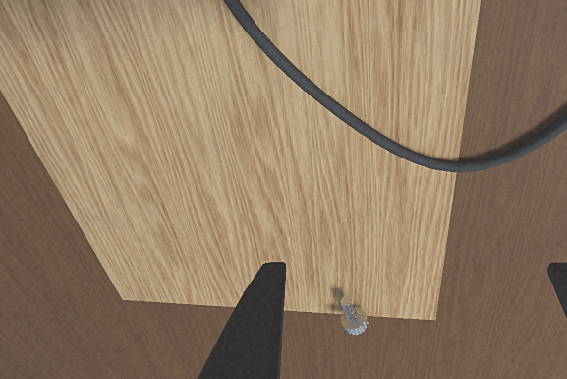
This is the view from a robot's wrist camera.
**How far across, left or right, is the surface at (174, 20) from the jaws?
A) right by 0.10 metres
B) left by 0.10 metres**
B

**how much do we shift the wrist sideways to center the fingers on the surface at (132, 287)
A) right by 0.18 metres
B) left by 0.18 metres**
B

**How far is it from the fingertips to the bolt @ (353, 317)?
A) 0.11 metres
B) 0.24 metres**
B

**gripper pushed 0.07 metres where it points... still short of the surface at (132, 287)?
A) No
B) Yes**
B

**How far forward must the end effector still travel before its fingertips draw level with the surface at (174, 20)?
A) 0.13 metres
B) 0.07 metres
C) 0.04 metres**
A

